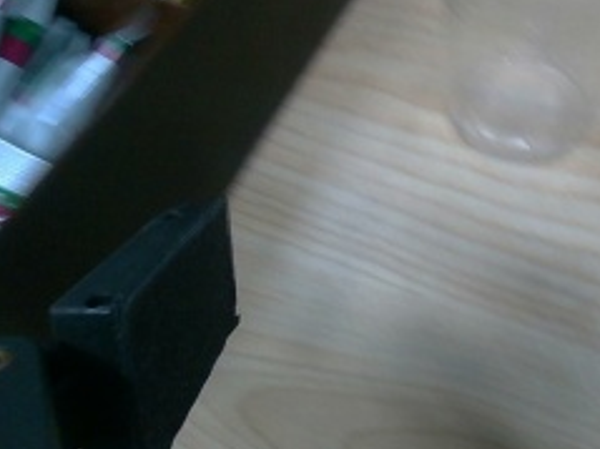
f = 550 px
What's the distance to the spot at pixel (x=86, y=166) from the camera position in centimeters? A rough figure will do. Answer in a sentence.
The spot at pixel (x=86, y=166) sits about 12 centimetres away.
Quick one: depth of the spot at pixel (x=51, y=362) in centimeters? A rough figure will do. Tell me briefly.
Roughly 7 centimetres from the viewpoint.
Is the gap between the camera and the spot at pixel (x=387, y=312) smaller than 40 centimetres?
Yep.
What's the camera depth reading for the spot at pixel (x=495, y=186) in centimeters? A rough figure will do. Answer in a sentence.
It's roughly 17 centimetres from the lens.
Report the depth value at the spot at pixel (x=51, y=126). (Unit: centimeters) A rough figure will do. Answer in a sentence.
The depth is 15 centimetres.
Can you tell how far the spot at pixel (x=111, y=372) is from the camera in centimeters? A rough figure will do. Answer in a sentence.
The depth is 7 centimetres.
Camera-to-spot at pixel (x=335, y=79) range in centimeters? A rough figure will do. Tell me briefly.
Depth: 20 centimetres.
